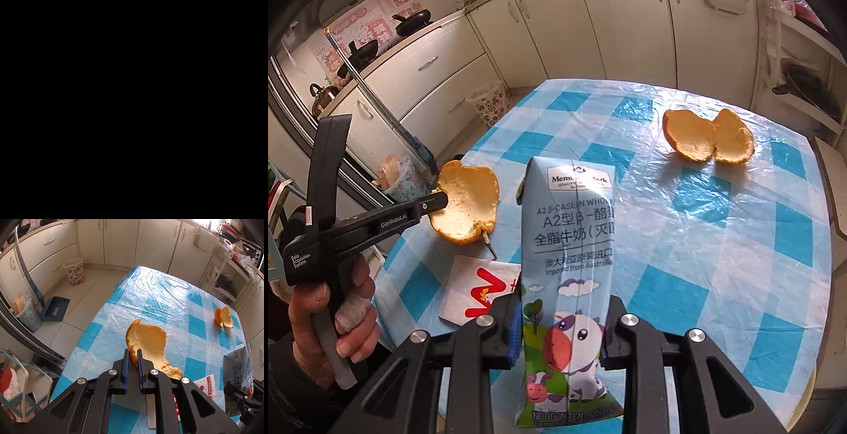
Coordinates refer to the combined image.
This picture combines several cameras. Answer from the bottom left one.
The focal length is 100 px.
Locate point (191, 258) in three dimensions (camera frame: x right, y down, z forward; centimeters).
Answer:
(55.8, -62.6, 66.7)

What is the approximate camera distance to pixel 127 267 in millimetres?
1009

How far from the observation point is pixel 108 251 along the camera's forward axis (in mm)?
874

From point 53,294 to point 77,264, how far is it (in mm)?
419

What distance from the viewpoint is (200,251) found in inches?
22.13

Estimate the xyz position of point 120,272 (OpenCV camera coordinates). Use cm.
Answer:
(-12.4, -62.0, 105.8)

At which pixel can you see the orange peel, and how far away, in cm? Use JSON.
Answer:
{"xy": [148, 341], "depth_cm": 13.1}

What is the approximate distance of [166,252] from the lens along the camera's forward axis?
72.5 cm

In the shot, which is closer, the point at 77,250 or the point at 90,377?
the point at 90,377

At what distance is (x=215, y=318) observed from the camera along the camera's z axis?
208mm

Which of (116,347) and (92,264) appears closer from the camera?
(116,347)

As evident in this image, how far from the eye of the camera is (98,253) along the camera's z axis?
91.0 cm

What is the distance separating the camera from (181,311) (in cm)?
22.2

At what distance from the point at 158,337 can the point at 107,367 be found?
0.09 metres

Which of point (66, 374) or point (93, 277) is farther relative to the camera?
point (93, 277)

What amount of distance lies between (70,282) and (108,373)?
1.12 m

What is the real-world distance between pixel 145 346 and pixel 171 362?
0.224 feet

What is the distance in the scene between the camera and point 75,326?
25.83 inches
